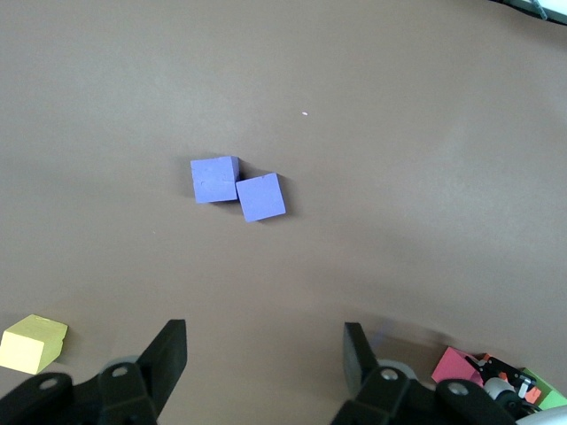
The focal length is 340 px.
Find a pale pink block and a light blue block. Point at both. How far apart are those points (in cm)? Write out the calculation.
Pale pink block: at (454, 367), depth ~ 55.4 cm
Light blue block: at (260, 197), depth ~ 49.0 cm
Offset in the image plane ~ 41.3 cm
Depth offset = 55.4 - 49.0 = 6.4 cm
Straight-line distance = sqrt(offset in the image plane**2 + depth offset**2) = sqrt(41.3**2 + 6.4**2) = 41.8 cm
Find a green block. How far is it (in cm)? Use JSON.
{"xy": [552, 398], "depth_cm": 53.3}
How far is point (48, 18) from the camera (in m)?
0.512
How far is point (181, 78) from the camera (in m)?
0.524
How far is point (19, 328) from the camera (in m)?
0.536
